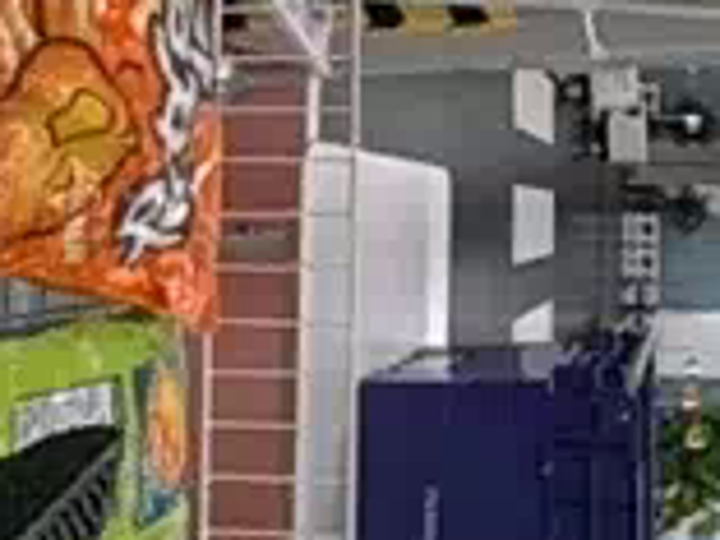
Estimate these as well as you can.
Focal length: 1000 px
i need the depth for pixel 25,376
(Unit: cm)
about 36 centimeters

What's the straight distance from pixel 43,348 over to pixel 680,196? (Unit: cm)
about 930 centimeters

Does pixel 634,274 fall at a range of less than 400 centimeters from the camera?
no

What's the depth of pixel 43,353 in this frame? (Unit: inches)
about 15 inches

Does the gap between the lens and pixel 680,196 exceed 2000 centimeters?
no

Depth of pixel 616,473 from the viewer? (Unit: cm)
about 107 centimeters

